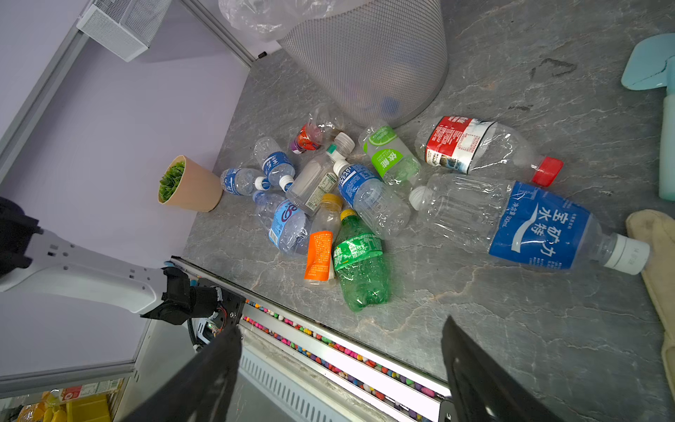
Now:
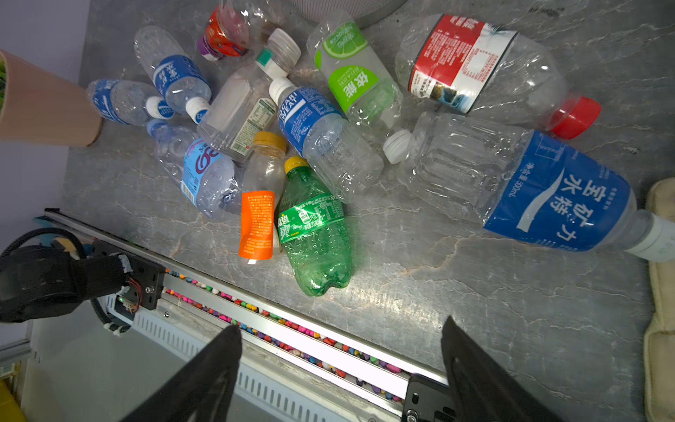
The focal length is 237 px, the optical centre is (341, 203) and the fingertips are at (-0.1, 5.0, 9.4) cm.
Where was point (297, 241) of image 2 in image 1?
[346, 269]
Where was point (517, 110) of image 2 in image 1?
[500, 168]
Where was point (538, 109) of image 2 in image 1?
[515, 167]
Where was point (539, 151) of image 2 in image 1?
[519, 193]
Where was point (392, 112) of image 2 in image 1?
[417, 177]
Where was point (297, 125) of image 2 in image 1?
[350, 186]
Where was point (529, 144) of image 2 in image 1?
[512, 190]
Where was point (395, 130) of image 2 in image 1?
[416, 186]
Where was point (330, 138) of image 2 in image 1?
[371, 192]
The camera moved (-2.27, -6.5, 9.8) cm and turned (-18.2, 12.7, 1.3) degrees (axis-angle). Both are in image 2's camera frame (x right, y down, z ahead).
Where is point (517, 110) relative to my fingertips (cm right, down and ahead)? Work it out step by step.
Same point in image 1: (500, 168)
Lens distortion: small
With the camera's turn undone = (500, 168) rotated by (18.2, -12.7, -1.3) degrees = (442, 90)
Shift in x = 442 - 517 = -75 px
Pixels from centre = 442 - 341 = 101 px
Depth = (focal length * move right - pixels from centre * move ahead) / shift = (237 * (-2.27) - 101 * 9.8) / (-75) = (-537.99 - 989.8) / (-75) = -1527.79 / (-75) = 20.4 cm
Right of the camera ~ 15.2 cm
Down from the camera ~ -7.5 cm
From the fingertips = (right, down, depth) - fingertips = (15.2, -7.5, 20.4) - (-0.1, 5.0, 9.4) = (15.3, -12.5, 11.0) cm
Would the fingertips close on that exact spot? no
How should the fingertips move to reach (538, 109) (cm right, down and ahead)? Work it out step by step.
Same point in image 1: (515, 167)
Lens distortion: small
With the camera's turn undone = (515, 167) rotated by (18.2, -12.7, -1.3) degrees = (455, 90)
Shift in x = 455 - 538 = -83 px
Pixels from centre = 455 - 341 = 114 px
Depth = (focal length * move right - pixels from centre * move ahead) / shift = (237 * (-2.27) - 114 * 9.8) / (-83) = (-537.99 - 1117.2) / (-83) = -1655.19 / (-83) = 19.9 cm
Right of the camera ~ 16.5 cm
Down from the camera ~ -7.4 cm
From the fingertips = (right, down, depth) - fingertips = (16.5, -7.4, 19.9) - (-0.1, 5.0, 9.4) = (16.6, -12.4, 10.5) cm
Would the fingertips close on that exact spot? no
